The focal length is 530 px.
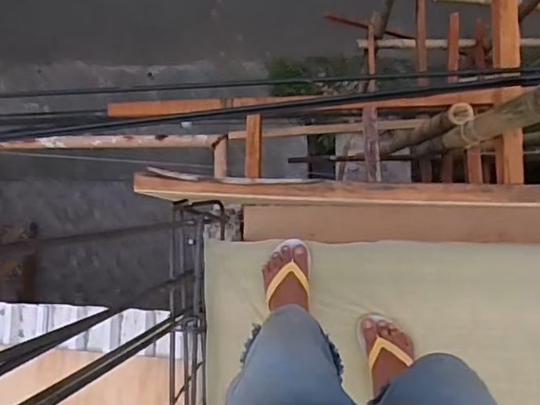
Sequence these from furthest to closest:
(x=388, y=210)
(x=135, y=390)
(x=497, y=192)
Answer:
1. (x=135, y=390)
2. (x=388, y=210)
3. (x=497, y=192)

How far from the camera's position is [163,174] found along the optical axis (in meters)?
1.25

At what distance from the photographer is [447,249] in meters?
1.19

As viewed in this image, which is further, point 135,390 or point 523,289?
point 135,390

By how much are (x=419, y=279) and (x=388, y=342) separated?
161 millimetres

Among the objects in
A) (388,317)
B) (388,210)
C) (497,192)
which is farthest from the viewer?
(388,210)

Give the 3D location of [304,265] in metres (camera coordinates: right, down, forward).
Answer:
(0.081, 0.151, 1.277)

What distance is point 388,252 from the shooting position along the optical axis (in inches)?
48.39

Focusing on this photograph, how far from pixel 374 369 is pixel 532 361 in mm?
352

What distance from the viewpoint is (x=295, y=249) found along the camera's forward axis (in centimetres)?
127.3

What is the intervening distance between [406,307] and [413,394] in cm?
53.1

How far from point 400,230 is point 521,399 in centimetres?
55.9

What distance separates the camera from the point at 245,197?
4.079 ft

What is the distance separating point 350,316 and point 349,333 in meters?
0.04

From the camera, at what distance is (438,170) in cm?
262.0

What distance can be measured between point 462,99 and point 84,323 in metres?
1.18

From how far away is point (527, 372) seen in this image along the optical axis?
1212 mm

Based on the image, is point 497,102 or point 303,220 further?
point 303,220

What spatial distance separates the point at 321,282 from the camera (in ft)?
4.22

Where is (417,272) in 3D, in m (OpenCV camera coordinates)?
(0.333, 0.158, 1.218)

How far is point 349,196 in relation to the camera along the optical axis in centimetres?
113.7

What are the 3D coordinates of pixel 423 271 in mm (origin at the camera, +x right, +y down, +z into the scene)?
(347, 155, 1211)
